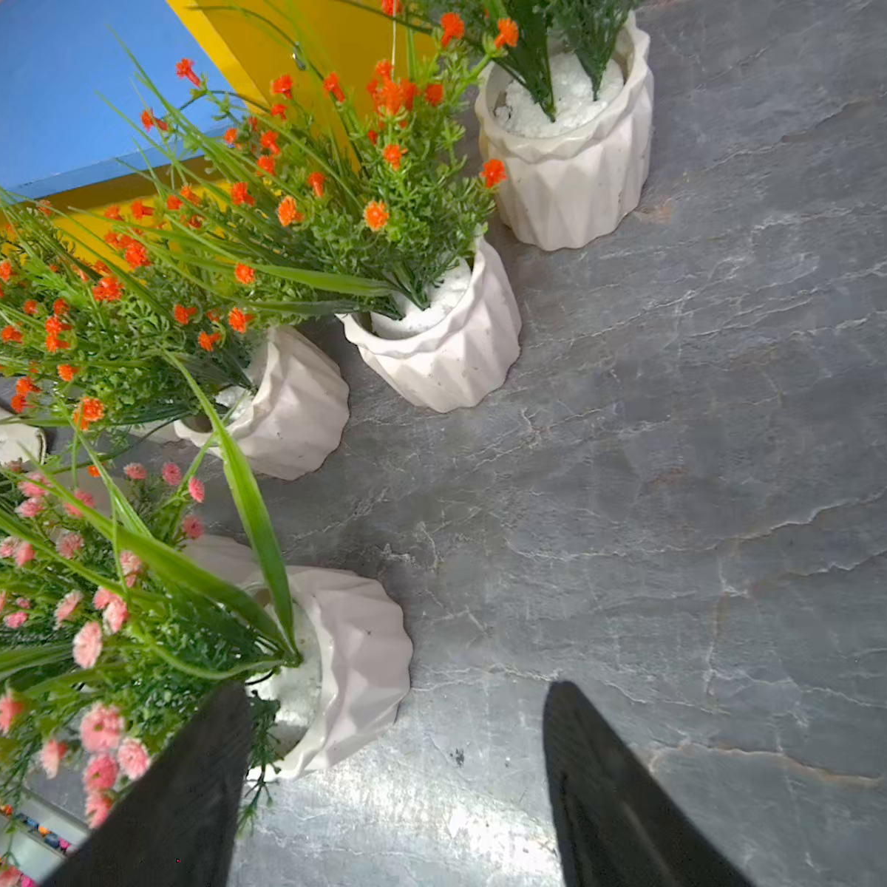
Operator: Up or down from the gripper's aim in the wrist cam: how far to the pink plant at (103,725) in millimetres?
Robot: Down: 28 mm.
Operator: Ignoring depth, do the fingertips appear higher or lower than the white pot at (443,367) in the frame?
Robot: Lower.
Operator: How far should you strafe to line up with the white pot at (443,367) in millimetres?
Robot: Right: 26 mm.
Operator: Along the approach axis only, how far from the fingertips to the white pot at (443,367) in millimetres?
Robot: 183 mm.
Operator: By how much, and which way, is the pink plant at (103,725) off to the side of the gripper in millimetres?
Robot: Left: 72 mm.
